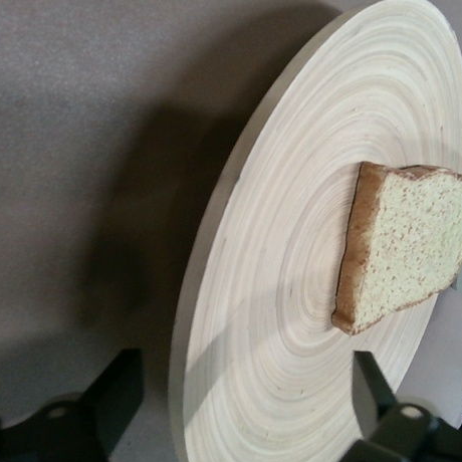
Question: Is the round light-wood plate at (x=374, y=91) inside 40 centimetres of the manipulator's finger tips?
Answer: Yes

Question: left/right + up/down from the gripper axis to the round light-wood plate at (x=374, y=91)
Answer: Right by 6.5 centimetres, then up by 13.2 centimetres

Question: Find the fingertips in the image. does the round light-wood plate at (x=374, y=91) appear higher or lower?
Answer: Higher

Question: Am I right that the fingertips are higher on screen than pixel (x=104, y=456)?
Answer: Yes

